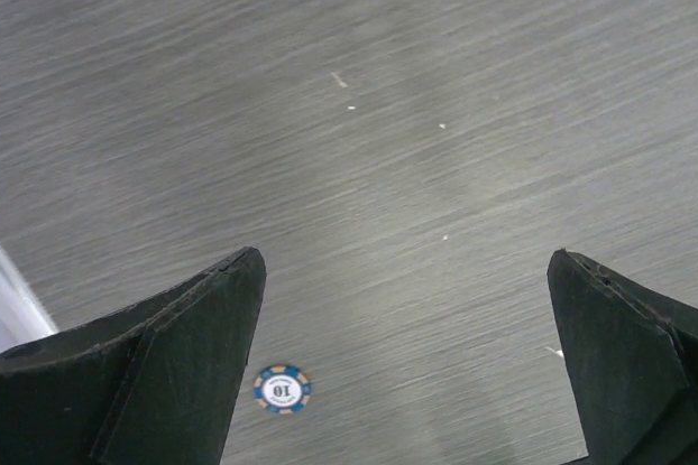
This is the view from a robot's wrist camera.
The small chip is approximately 42 mm in width.
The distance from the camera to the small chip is 347 mm.
